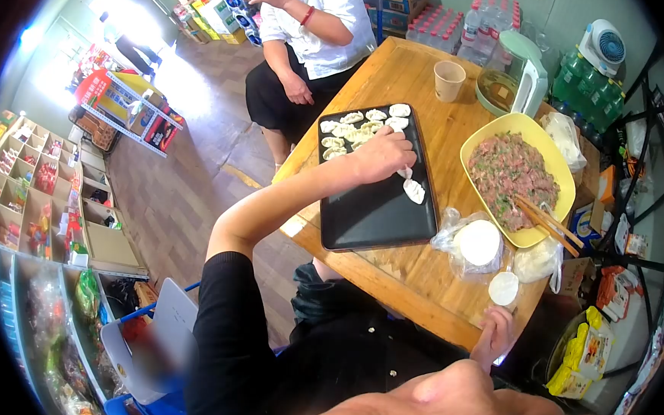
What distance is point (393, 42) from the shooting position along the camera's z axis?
22.59 inches

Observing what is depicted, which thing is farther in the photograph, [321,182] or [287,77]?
[287,77]

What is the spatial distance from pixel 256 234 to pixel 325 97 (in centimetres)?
68.8

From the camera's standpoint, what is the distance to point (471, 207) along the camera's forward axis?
419 mm

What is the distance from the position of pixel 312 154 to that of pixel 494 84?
512mm

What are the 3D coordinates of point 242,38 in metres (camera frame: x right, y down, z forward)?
(-0.944, -1.745, 1.818)

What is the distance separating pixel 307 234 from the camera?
1.592ft

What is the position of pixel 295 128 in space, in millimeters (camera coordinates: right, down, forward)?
(-146, -315, 889)

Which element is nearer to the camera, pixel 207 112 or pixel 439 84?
pixel 439 84

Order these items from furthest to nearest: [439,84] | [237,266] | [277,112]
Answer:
[277,112], [439,84], [237,266]

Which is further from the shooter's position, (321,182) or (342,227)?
(342,227)

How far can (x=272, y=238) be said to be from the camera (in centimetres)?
119.4

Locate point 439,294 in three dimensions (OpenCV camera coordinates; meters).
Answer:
(0.205, 0.167, 0.392)

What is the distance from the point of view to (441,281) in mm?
396

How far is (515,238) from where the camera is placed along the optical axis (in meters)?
0.323

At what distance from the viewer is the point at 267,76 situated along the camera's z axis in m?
0.724

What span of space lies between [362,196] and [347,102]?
10.18 inches

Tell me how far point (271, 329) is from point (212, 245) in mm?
967

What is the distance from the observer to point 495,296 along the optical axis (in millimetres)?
353

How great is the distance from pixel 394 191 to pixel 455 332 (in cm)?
31.2

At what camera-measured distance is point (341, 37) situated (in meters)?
0.561

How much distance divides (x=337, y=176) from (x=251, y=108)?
2.059 feet

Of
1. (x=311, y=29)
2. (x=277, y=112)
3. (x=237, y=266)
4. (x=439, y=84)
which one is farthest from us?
(x=277, y=112)
